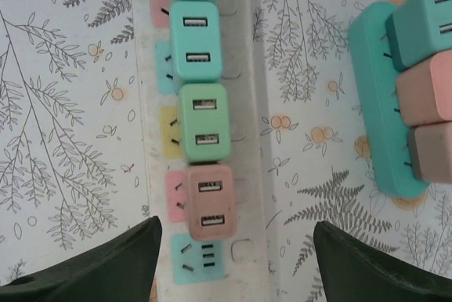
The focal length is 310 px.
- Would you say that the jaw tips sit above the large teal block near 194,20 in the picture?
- No
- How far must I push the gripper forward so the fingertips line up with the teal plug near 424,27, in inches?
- 4.5 inches
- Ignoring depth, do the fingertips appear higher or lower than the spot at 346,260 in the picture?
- Higher
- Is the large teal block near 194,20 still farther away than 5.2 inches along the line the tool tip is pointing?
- No
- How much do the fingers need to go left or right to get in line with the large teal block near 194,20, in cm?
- Left 2.2 centimetres
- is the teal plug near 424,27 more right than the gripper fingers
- Yes
